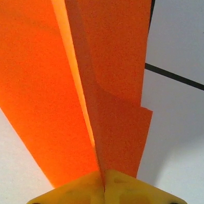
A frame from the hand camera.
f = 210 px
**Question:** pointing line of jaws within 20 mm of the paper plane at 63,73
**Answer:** Nope

